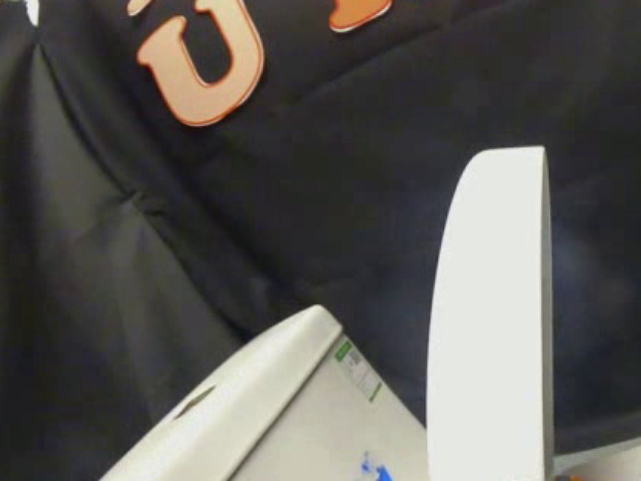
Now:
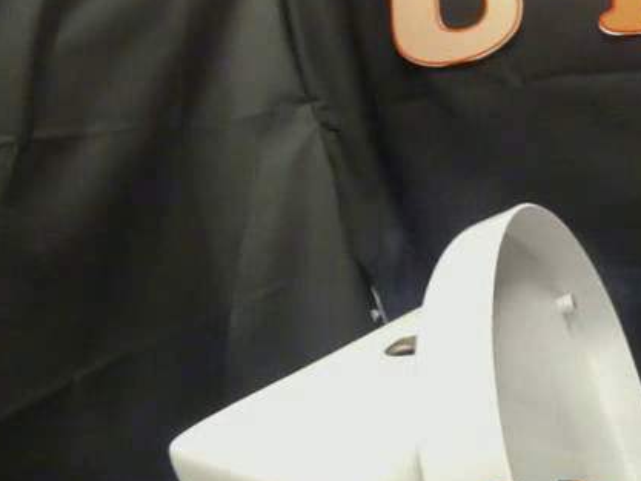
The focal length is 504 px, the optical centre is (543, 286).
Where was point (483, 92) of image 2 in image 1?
[264, 127]
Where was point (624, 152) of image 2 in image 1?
[401, 133]
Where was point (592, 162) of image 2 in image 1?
[377, 152]
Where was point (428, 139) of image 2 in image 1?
[238, 184]
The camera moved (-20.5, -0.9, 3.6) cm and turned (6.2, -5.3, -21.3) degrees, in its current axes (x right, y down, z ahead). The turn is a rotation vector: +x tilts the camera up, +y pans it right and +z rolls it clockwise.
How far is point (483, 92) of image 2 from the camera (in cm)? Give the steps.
In image 1: (264, 127)
Lens distortion: too large to triangulate
Depth by eye: about 86.9 cm
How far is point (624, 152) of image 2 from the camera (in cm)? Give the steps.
In image 1: (401, 133)
Lens distortion: too large to triangulate
Depth by eye: about 85.5 cm
